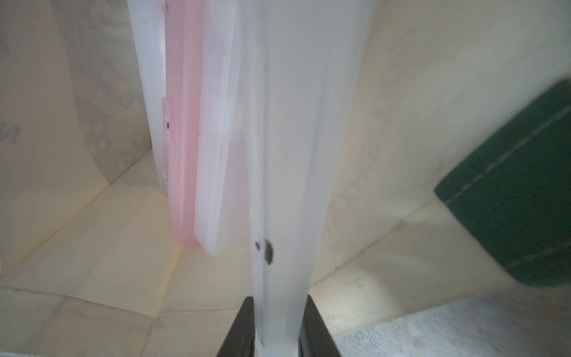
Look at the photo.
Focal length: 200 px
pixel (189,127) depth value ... 0.111 m
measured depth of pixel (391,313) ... 0.118 m
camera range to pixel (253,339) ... 0.077 m
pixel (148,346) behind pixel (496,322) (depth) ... 0.053 m
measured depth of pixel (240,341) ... 0.066 m
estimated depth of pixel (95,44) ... 0.172 m
